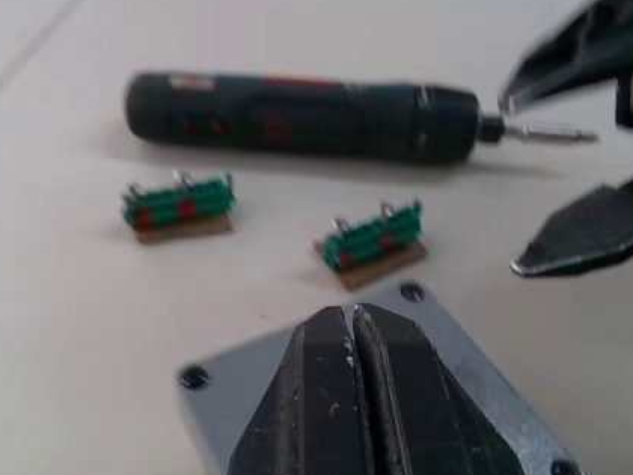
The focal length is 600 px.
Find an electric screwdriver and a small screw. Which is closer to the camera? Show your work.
Electric screwdriver: at (394, 121), depth: about 27.9 cm
Small screw: at (193, 377), depth: about 15.1 cm
Comparison: 15.1 < 27.9
Closer to the camera: small screw
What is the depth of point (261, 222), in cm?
26.8
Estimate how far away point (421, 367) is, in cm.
7.2
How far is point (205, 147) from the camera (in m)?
0.298
